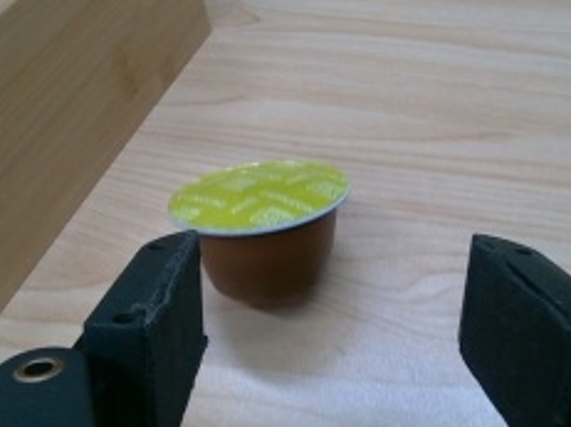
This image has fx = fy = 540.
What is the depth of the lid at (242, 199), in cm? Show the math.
Physical size ≈ 5.1 cm
Opposite edges: (169, 209), (348, 187)
Apparent size = √((348 - 169)² + (209 - 187)²) = 180 px
Depth = focal length · physical size / apparent size = 540 · 5.1 / 180 = 15.3 cm
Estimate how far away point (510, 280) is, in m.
0.077
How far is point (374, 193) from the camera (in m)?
0.197
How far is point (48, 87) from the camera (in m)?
0.188
